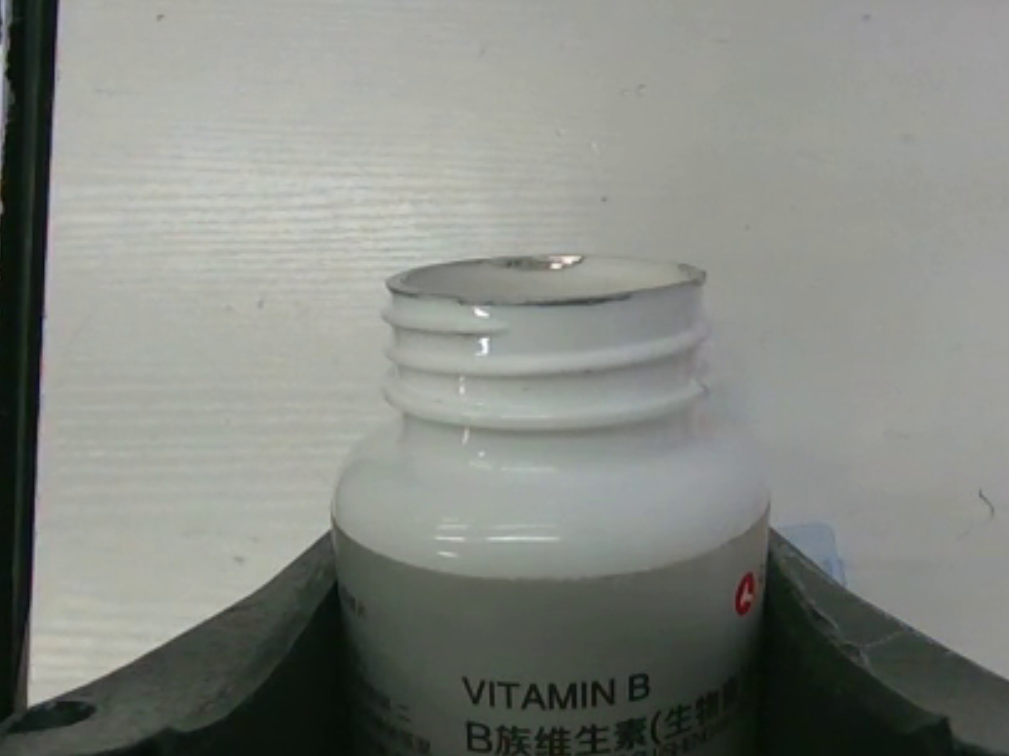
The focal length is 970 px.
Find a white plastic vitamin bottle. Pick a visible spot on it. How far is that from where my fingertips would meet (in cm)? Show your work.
Where the fingertips would meet: at (559, 531), depth ≈ 14.9 cm
White plastic vitamin bottle: at (552, 528), depth ≈ 9.1 cm
Forward = object depth - fingertip depth = 9.1 - 14.9 = -5.8 cm
Right of the fingertips ≈ 0.0 cm
Down from the fingertips ≈ -0.7 cm
Distance = √(forward² + right² + down²) = √((-5.8)² + 0.0² + (-0.7)²) = 5.8 cm
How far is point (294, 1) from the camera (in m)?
0.316
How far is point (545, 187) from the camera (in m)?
0.315
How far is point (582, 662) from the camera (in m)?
0.093
